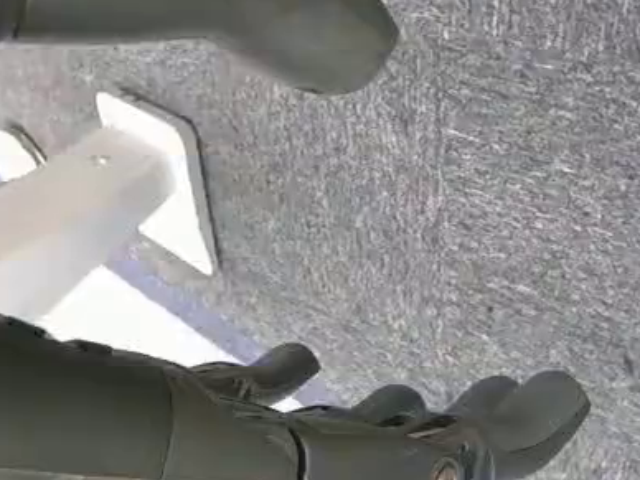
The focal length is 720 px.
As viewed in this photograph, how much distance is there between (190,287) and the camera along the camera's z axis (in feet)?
4.70

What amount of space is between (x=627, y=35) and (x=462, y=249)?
34.4 centimetres

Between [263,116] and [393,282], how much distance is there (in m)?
0.30

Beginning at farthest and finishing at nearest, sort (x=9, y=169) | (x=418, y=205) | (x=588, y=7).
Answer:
(x=9, y=169)
(x=418, y=205)
(x=588, y=7)

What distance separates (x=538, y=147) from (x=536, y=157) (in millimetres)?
11

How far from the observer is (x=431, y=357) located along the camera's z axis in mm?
1007

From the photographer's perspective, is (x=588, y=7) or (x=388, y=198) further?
(x=388, y=198)

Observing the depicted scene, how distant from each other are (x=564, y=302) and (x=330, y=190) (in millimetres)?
358

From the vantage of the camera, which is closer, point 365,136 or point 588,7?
point 588,7

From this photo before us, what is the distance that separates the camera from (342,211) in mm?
990

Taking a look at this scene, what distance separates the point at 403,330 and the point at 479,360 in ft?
0.42

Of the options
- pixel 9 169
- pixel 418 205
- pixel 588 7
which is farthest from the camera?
pixel 9 169

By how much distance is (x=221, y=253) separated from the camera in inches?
50.56

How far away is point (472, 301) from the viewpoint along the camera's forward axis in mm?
893

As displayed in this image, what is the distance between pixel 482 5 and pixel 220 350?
0.98m

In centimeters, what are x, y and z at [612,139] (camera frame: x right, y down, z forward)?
(27.8, -9.5, 64.8)

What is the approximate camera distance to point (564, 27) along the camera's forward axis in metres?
0.63

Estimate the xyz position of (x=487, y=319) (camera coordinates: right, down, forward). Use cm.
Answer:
(21.3, 10.0, 89.0)

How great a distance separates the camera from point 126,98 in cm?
123.9

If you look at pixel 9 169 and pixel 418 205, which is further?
pixel 9 169

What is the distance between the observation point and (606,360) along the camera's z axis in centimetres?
78.1

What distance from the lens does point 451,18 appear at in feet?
2.35

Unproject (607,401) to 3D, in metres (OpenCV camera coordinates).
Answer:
(0.338, 0.189, 0.811)
